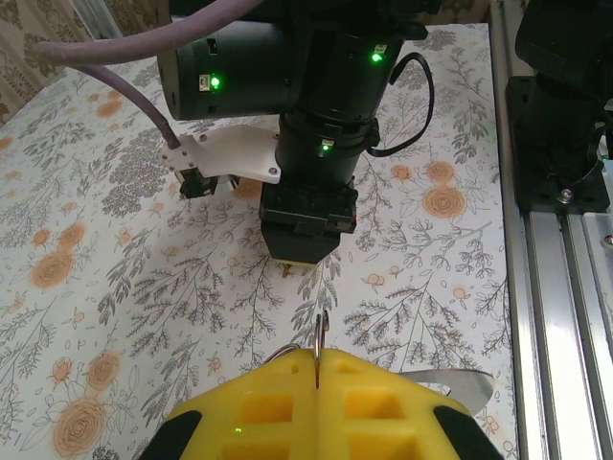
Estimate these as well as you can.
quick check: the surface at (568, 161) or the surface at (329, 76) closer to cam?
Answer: The surface at (329, 76) is nearer the lens.
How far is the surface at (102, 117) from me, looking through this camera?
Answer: It's about 54.4 cm away.
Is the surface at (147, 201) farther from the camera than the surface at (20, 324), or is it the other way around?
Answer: It's the surface at (147, 201).
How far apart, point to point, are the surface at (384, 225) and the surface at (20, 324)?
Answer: Around 35.5 cm.
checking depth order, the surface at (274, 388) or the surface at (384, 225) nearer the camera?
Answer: Closer: the surface at (274, 388)
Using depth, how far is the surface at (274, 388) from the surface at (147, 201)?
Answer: Looks like 39.5 cm.
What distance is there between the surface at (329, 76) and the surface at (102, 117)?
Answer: It's about 48.4 cm.
